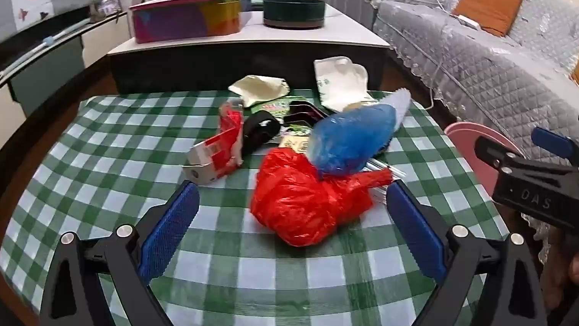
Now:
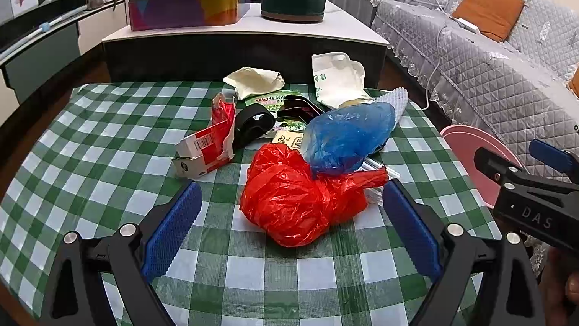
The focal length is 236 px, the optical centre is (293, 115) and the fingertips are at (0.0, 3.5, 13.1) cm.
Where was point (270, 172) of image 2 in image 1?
[277, 175]
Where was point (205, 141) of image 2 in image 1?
[214, 148]
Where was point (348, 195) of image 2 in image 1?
[353, 194]
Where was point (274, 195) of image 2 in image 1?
[282, 196]
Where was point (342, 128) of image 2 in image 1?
[345, 131]
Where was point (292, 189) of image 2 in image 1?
[300, 190]
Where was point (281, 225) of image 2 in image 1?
[289, 226]
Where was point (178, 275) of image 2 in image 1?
[191, 277]
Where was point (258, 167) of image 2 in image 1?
[266, 171]
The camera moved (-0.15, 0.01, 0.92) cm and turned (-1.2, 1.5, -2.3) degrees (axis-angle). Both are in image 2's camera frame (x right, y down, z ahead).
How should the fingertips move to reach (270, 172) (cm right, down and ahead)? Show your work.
Match in image 1: (277, 175)
Lens distortion: small
Without the rotation = (277, 175) rotated by (1.2, -1.5, 2.3) degrees = (269, 169)
Shift in y = 169 - 172 = -3 px, too small to triangulate
Depth ~ 17.8 cm
Right of the camera = (x - centre x) * depth / focal length = (270 - 293) * 17.8 / 236 = -1.7 cm
Down from the camera = (y - centre y) * depth / focal length = (172 - 115) * 17.8 / 236 = 4.3 cm
Offset = (right, down, depth) - fingertips = (-1.7, 4.3, 17.8) - (0.0, 3.5, 13.1) = (-1.7, 0.8, 4.7) cm
If I closed now, would that point be between the fingertips? no
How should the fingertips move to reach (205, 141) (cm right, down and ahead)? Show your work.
Match in image 1: (214, 148)
Lens distortion: small
Without the rotation = (214, 148) rotated by (1.2, -1.5, 2.3) degrees = (206, 140)
Shift in x = 206 - 205 = 1 px, too small to triangulate
Depth ~ 23.1 cm
Right of the camera ~ -9.1 cm
Down from the camera ~ 2.7 cm
Offset = (right, down, depth) - fingertips = (-9.1, 2.7, 23.1) - (0.0, 3.5, 13.1) = (-9.1, -0.8, 10.0) cm
If I closed now, would that point be between the fingertips? no
